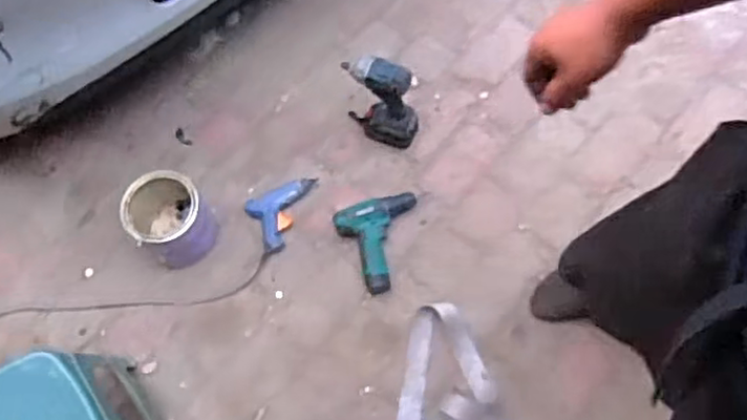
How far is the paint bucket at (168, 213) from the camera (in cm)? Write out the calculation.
Edges: (138, 177), (198, 261)
Physical size across the view ≈ 21.3 cm
Size in pixels = √((198 − 138)² + (261 − 177)²) = 103 px
Focal length ≈ 700 px
Distance from the camera = focal length × physical size ÷ size in pixels = 700 × 21.3 ÷ 103 = 144.8 cm
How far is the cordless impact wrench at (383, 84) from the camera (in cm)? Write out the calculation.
Edges: (380, 57), (380, 142)
Physical size across the view ≈ 18.4 cm
Size in pixels = 142 − 57 = 85 px
Distance from the camera = focal length × physical size ÷ size in pixels = 700 × 18.4 ÷ 85 = 151.5 cm
